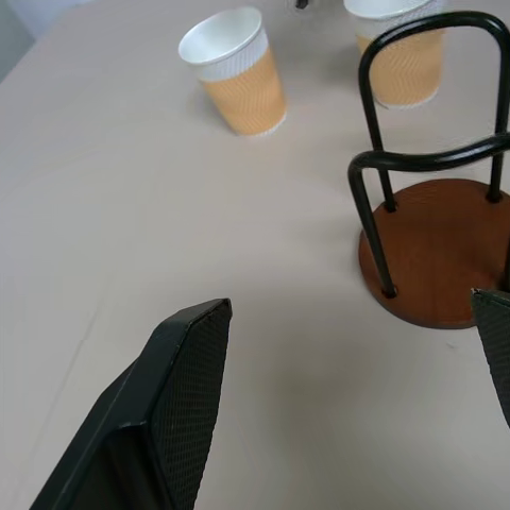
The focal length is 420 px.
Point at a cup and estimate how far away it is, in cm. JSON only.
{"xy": [228, 53], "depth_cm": 30.8}
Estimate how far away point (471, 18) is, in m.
0.165
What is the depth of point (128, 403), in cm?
6.2
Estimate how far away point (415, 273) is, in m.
0.239
